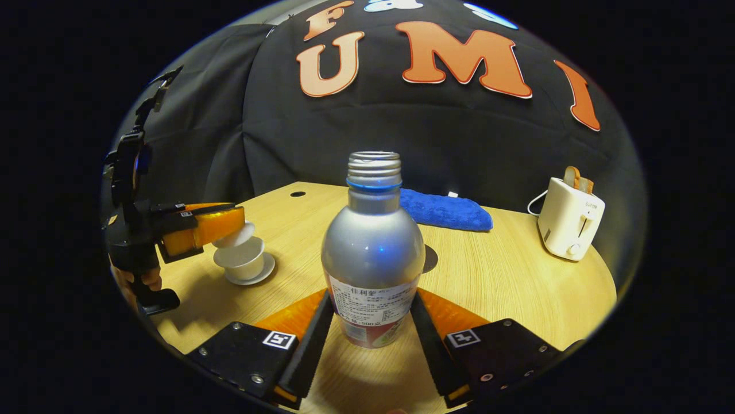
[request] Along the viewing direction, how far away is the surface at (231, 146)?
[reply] 619 mm
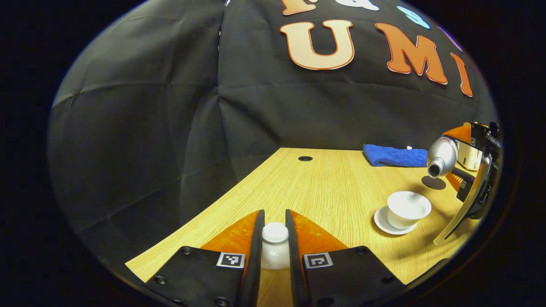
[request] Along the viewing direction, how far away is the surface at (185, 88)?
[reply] 445 mm
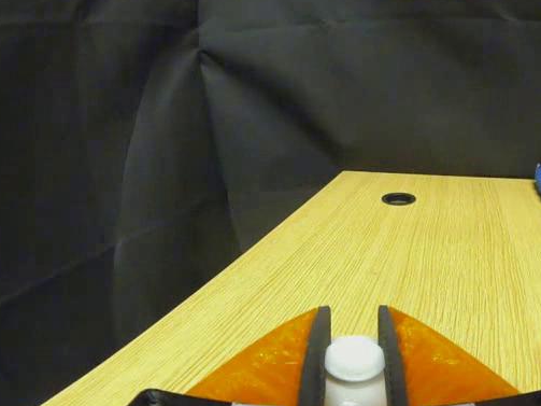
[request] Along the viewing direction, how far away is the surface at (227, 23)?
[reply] 586 mm
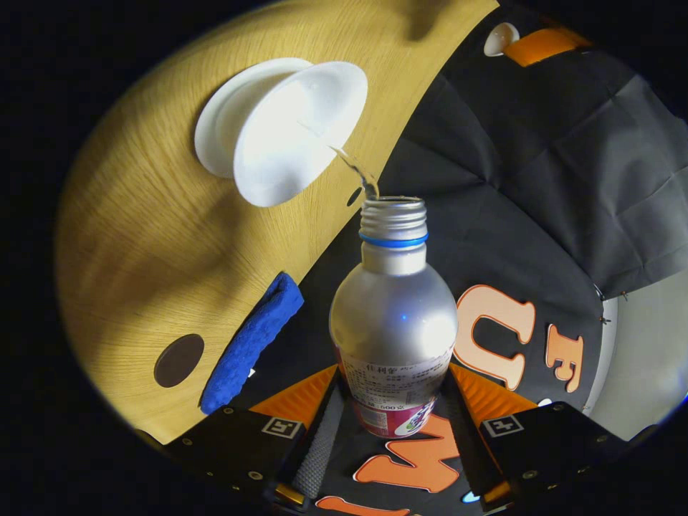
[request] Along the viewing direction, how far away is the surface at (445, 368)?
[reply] 96 mm
